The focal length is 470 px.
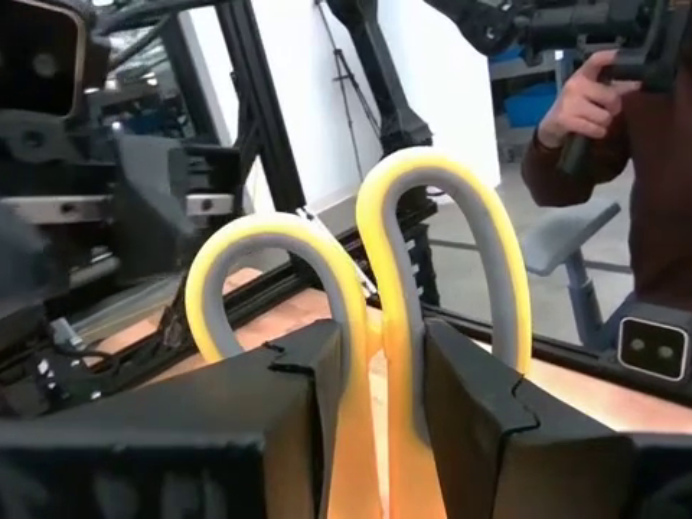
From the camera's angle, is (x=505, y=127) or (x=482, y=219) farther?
(x=505, y=127)

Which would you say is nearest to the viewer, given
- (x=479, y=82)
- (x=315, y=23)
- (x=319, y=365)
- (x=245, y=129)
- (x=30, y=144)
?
(x=319, y=365)

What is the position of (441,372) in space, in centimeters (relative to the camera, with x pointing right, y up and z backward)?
(1.7, -2.0, -8.2)

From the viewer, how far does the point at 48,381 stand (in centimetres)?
47.6

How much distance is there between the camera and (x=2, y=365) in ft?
1.433

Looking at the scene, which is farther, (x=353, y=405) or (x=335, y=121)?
(x=335, y=121)

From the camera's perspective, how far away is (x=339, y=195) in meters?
3.592

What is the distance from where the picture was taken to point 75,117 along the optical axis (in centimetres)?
19.5

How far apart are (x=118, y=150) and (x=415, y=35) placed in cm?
284.7

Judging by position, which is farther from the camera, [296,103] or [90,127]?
[296,103]

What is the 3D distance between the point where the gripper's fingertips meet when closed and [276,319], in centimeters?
50.3

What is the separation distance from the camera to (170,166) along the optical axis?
0.624 ft

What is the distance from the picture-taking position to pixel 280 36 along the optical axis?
10.094 ft

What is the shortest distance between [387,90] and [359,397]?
732 mm

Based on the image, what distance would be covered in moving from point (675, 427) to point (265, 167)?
0.491 meters

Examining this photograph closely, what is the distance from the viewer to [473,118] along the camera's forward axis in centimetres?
297.2

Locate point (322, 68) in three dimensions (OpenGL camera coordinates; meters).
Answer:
(-0.171, 1.351, -3.308)

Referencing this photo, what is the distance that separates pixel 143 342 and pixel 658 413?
0.534 m

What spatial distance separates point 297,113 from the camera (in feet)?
10.786

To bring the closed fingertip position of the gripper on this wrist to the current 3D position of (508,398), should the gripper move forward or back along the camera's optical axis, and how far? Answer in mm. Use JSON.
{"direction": "back", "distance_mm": 41}

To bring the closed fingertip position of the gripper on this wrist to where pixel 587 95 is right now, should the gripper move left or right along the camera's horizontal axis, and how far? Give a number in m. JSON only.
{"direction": "right", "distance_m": 0.208}

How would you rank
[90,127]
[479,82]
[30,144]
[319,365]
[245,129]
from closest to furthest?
[319,365] → [30,144] → [90,127] → [245,129] → [479,82]

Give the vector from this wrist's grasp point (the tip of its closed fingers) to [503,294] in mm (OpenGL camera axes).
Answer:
(26, 13, 9)

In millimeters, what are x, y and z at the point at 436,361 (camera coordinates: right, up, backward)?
(16, -19, -86)

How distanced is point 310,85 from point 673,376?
326.7cm

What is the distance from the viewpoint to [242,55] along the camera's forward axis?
1.804 ft
